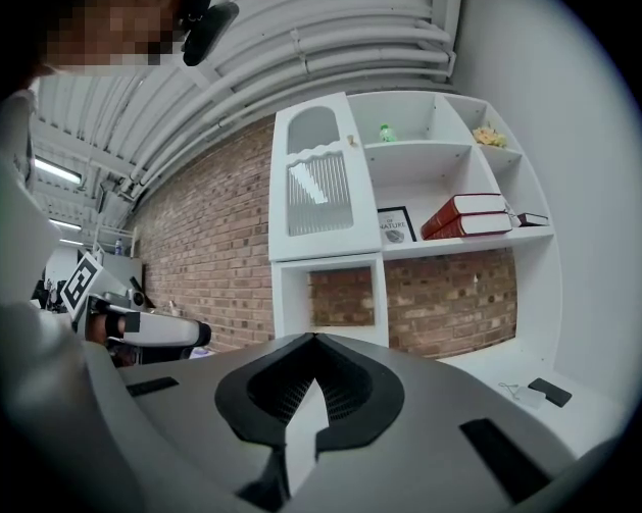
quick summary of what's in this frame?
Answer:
A fisheye wrist-camera view past a dark gripper shows a white shelving unit with a glazed door and a few items on it, against a brick wall under a white ceiling with exposed pipes.
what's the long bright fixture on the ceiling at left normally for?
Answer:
lighting the room
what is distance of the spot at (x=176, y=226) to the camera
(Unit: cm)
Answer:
about 108.4 cm
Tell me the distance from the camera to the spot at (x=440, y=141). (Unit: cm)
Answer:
about 34.3 cm
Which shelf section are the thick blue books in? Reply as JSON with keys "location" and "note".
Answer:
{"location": "middle shelf section, right of the framed print", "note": "the thick books are red, not blue"}
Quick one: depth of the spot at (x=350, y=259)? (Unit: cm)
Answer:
about 37.1 cm
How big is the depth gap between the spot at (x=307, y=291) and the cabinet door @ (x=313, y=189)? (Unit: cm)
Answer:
about 22.9 cm
